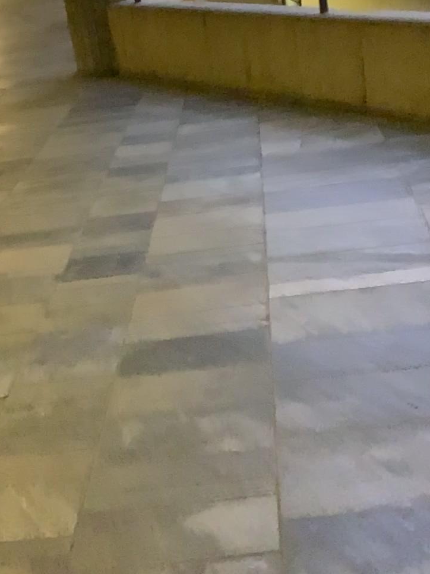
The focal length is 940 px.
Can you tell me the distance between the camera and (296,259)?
3297mm

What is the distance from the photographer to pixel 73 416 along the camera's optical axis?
2.61 m

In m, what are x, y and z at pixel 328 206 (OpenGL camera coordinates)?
(0.45, 0.32, -3.71)

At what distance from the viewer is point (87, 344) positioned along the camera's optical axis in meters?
2.97

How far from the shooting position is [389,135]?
4553 mm

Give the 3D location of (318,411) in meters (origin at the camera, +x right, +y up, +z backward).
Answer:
(0.27, -0.31, -2.46)

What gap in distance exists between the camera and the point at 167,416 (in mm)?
2549

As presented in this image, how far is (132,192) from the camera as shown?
4.17m

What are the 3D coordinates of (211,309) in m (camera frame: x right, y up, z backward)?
(-0.01, -0.07, -3.06)

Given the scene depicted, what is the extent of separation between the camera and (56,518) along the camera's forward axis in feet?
7.33

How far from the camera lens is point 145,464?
237 centimetres

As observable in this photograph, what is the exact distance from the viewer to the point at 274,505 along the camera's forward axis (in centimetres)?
217
